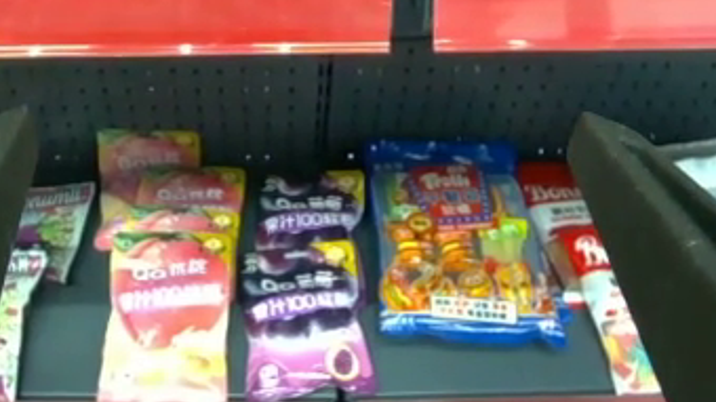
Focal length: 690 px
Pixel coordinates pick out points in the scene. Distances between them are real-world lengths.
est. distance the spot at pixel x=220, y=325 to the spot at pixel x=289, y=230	130 mm
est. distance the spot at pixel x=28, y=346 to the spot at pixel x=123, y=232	134 mm
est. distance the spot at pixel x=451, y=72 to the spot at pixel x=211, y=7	462 mm
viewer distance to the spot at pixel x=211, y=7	287 mm
